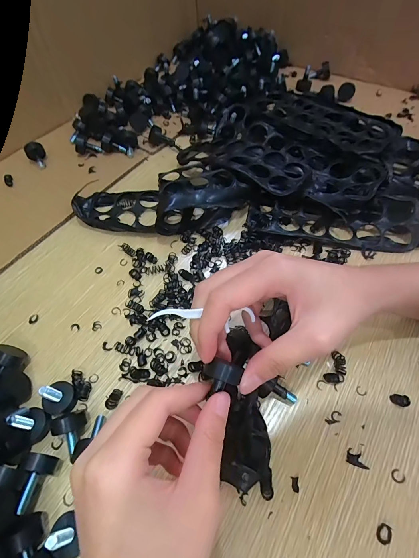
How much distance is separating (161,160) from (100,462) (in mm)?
380

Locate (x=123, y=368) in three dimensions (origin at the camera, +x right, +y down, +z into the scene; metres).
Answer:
(-0.073, 0.077, 0.251)

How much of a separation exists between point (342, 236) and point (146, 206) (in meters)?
0.234

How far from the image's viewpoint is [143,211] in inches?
14.17

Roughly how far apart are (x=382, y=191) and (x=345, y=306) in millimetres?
205

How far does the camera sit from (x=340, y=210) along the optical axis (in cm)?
31.2

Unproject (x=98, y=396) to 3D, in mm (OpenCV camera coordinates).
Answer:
(-91, 97, 240)

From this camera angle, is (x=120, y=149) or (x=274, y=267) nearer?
(x=274, y=267)

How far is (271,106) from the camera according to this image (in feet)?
1.296

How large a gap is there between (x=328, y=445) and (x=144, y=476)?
146 mm

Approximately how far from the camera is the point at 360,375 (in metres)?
0.239

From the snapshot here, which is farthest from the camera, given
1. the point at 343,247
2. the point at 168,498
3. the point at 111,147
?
the point at 111,147

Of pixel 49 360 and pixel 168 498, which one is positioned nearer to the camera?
pixel 168 498

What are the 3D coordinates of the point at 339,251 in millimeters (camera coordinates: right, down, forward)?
(137, -29, 308)

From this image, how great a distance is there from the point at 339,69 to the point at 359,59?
0.269 ft

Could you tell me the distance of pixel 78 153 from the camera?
418 millimetres

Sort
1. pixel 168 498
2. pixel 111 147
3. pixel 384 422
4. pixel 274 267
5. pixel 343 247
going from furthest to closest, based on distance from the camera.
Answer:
1. pixel 111 147
2. pixel 343 247
3. pixel 384 422
4. pixel 274 267
5. pixel 168 498

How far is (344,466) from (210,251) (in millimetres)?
216

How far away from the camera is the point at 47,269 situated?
31.6cm

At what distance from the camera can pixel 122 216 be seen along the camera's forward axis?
353mm

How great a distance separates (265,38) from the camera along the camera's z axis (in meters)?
0.490

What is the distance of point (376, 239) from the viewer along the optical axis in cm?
31.1

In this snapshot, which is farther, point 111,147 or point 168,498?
point 111,147
